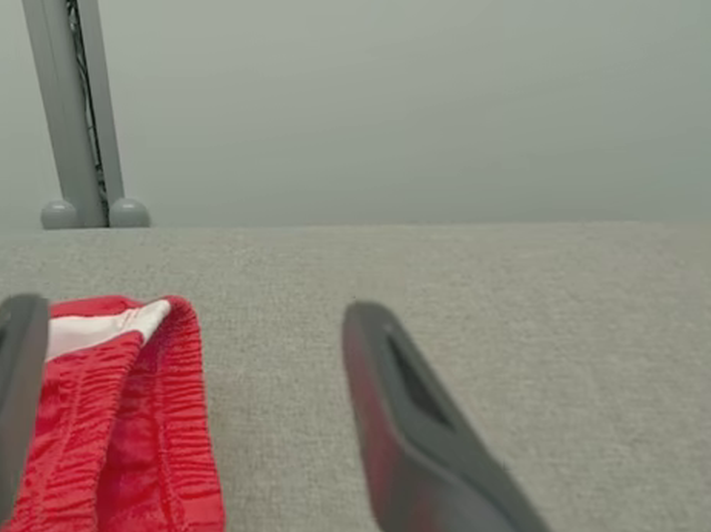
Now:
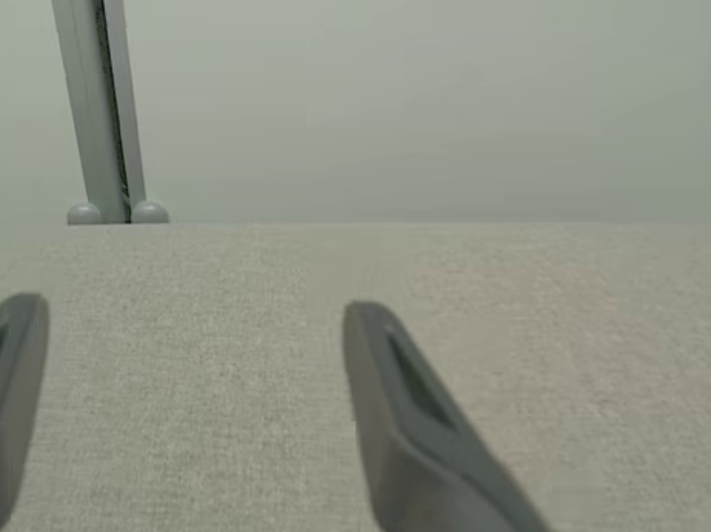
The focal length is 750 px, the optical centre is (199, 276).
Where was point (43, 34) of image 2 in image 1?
[11, 21]
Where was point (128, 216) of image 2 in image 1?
[106, 214]
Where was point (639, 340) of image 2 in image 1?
[669, 363]
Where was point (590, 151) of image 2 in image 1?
[593, 142]
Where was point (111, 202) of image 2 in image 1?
[87, 198]
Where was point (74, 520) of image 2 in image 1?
out of view
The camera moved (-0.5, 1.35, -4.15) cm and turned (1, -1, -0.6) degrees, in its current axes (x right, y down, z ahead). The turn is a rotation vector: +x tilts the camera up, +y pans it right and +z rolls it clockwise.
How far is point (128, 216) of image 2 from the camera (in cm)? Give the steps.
Match in image 1: (106, 214)
Lens distortion: small
Corrected for the turn = (106, 214) rotated by (-1, 1, 0.6) degrees = (120, 226)
Parallax in y = 226 - 216 = 10 px
Pixels from centre = 226 - 276 = -50 px
Depth = (focal length × move down - pixels from centre × move ahead) / parallax = (750 × 1.35 - (-50) × (-4.15)) / 10 = (1012.5 - 207.5) / 10 = 805 / 10 = 80.5 cm
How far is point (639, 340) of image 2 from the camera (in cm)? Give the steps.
Match in image 1: (669, 363)
Lens distortion: too large to triangulate
Depth ≈ 34.0 cm
